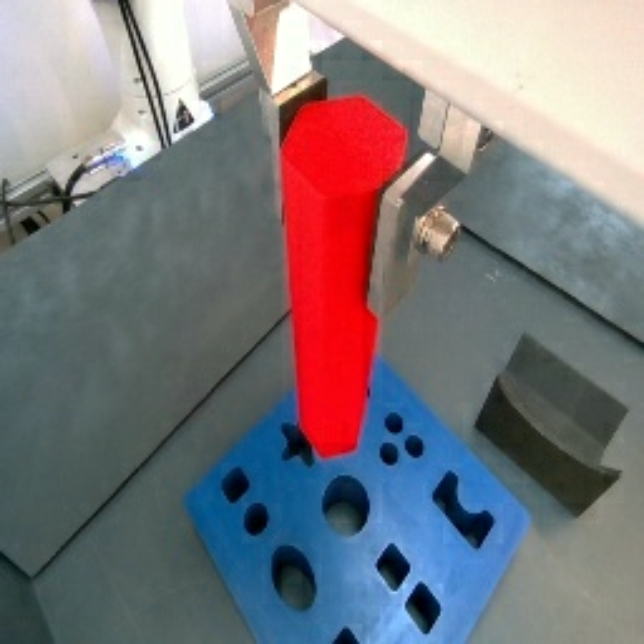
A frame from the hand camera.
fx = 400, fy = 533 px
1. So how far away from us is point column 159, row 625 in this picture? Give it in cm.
35.7 centimetres
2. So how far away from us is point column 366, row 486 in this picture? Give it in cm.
36.9 centimetres
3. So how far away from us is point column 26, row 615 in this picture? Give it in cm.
34.2 centimetres
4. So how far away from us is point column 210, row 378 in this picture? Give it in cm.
47.3 centimetres
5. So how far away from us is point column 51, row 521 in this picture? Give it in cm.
38.1 centimetres
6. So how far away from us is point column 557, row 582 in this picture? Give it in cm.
37.2 centimetres
